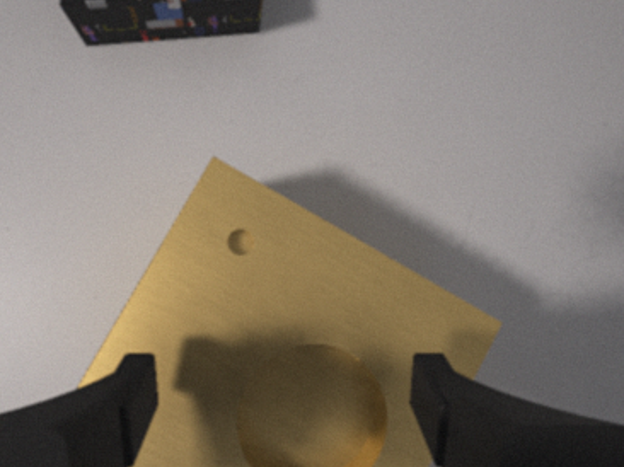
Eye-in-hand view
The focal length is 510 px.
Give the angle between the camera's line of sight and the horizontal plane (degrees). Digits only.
80
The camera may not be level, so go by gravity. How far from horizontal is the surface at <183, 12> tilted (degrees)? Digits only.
90
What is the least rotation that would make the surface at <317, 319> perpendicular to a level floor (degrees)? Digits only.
90
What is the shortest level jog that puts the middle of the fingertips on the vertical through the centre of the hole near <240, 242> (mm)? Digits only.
44
